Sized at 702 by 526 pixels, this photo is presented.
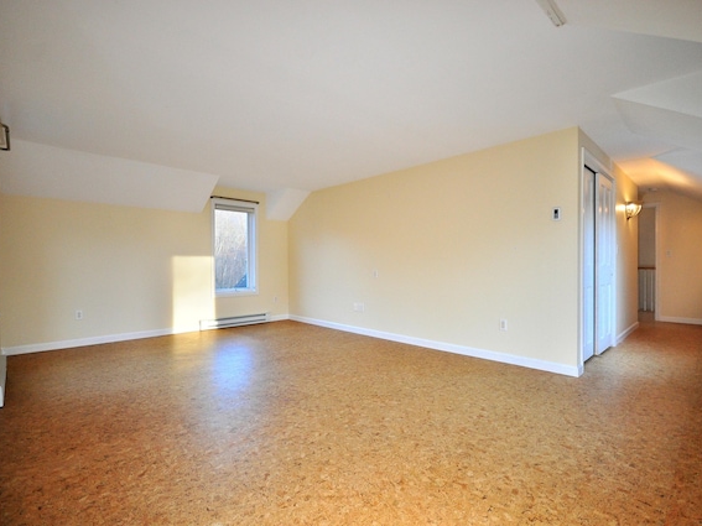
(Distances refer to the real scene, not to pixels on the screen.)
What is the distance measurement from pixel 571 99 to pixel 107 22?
3.15m

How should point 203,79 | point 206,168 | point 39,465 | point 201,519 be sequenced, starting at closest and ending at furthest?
1. point 201,519
2. point 39,465
3. point 203,79
4. point 206,168

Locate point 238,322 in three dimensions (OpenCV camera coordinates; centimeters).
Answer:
(-196, 104, 637)

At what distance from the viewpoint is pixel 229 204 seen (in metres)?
6.32

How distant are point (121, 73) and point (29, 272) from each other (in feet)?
11.5

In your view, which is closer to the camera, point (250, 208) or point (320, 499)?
point (320, 499)

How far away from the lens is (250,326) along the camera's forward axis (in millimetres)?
6391

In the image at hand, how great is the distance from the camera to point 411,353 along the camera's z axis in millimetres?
4390

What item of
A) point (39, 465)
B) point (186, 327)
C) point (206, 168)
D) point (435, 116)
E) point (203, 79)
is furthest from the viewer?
point (186, 327)

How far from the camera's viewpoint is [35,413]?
8.98ft

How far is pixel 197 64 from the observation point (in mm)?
2375

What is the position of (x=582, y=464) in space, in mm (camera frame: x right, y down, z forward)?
(1275, 1109, 1957)

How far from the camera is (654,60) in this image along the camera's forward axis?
7.26 ft

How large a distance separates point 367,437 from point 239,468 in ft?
2.55

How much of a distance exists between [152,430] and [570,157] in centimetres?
417

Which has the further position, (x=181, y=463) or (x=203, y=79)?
(x=203, y=79)

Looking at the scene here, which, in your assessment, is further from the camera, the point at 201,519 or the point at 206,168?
the point at 206,168

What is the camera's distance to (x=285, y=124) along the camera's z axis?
3.40m

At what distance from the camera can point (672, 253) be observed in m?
6.25

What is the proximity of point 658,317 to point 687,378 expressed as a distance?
13.2ft

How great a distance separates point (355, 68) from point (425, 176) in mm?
2500

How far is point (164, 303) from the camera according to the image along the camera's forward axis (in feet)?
18.5

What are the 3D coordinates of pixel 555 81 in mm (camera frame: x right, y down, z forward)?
(1442, -1283, 2511)
